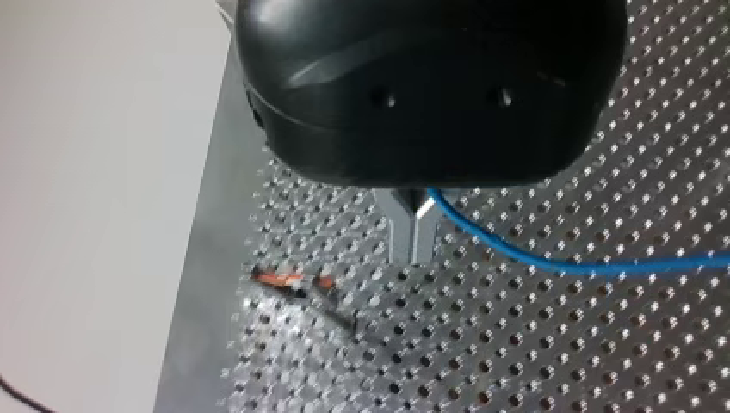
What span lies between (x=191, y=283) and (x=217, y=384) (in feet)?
0.263

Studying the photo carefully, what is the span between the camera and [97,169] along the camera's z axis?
1.501 feet

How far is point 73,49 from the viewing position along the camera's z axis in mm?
513

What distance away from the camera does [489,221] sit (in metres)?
0.389

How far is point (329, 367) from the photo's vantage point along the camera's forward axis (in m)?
0.369

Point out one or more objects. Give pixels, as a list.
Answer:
- reddish clip (288,279)

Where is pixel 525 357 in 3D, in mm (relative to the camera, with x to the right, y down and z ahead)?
(105, 91, 354)

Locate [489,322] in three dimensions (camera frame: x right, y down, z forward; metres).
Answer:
(0.083, 0.069, 0.364)

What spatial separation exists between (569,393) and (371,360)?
0.433 ft

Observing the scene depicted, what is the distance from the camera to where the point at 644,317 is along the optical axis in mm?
352

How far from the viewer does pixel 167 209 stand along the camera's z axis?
0.433 m

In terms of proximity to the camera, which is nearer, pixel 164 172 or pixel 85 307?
pixel 85 307

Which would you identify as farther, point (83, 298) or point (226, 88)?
point (226, 88)

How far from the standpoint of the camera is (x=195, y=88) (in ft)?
1.545

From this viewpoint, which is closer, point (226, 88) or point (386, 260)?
point (386, 260)

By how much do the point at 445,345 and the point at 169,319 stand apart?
0.209 m

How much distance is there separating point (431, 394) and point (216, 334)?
0.533 feet

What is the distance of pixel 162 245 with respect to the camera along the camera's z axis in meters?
0.422
